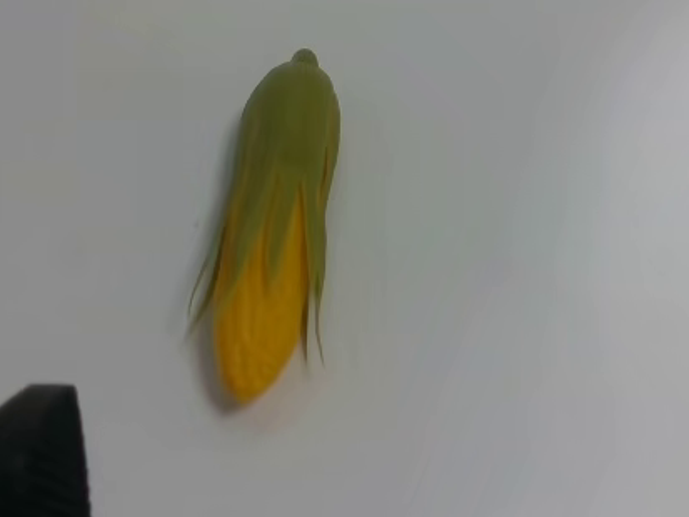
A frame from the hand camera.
### To grasp the corn at pixel column 274, row 235, what opening width is needed?
About 48 millimeters.

### Checking: how far is the corn at pixel column 274, row 235 from my camera right now?
About 428 millimeters.

